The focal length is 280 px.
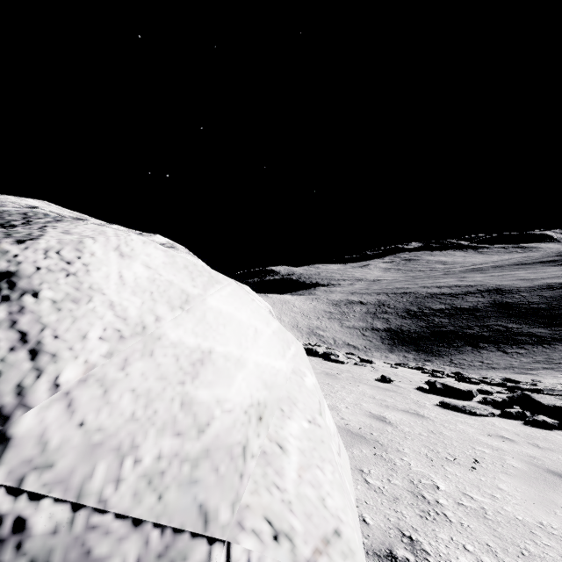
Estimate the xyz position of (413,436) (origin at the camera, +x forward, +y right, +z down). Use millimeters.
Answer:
(4285, 2015, 2377)

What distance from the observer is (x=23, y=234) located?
4.77 feet

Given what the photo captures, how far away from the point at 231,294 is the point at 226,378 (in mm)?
580

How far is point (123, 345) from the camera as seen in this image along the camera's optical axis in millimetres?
1172

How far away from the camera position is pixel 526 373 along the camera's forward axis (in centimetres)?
3722

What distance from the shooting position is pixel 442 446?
4.05 meters

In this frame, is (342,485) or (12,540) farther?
(342,485)

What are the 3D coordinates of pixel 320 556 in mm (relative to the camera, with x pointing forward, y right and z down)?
(1036, 147, 1015)

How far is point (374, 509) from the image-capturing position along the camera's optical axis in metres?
2.41

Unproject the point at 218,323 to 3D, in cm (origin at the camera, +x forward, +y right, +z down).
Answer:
(150, -33, 23)

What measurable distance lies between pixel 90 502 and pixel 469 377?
1581 centimetres

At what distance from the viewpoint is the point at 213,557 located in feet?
2.72

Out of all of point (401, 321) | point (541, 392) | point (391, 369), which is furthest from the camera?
point (401, 321)

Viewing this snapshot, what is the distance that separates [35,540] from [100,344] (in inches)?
23.3

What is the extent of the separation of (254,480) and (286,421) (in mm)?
331

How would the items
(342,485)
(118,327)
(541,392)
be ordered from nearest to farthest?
(118,327)
(342,485)
(541,392)

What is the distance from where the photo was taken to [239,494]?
38.0 inches

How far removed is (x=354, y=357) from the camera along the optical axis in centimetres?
1496

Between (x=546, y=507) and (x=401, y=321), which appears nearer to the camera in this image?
(x=546, y=507)

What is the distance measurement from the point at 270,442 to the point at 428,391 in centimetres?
899

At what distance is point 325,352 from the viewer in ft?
46.6

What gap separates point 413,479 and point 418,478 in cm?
8

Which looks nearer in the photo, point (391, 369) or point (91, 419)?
point (91, 419)
